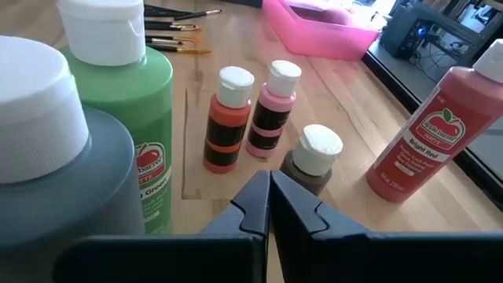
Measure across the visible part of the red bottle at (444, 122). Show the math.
Real size ≈ 4.8 cm
Edges: (425, 100), (465, 146)
Size in the image = √((465 − 425)² + (146 − 100)²) = 61 px
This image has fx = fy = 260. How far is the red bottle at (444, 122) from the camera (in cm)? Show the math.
Depth = focal length × real size ÷ size in the image = 260 × 4.8 ÷ 61 = 20.5 cm
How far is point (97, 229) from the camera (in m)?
0.066
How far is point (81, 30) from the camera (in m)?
0.085
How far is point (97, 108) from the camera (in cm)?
9.1
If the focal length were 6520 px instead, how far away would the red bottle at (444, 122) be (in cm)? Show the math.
Depth = focal length × real size ÷ size in the image = 6520 × 4.8 ÷ 61 = 513.0 cm
